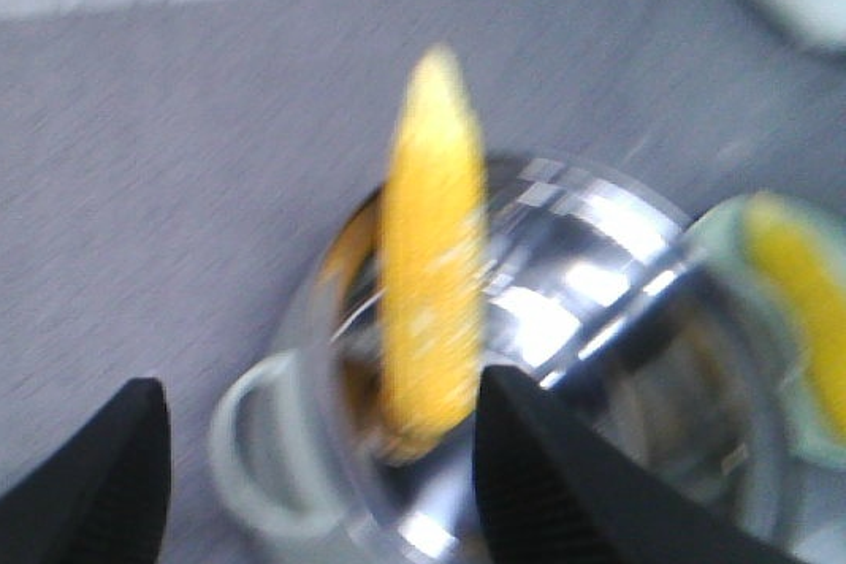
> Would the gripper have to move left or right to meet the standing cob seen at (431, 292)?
Right
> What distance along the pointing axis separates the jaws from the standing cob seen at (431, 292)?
222 millimeters
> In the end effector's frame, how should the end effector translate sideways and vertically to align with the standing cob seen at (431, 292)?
Right by 55 millimeters; down by 88 millimeters
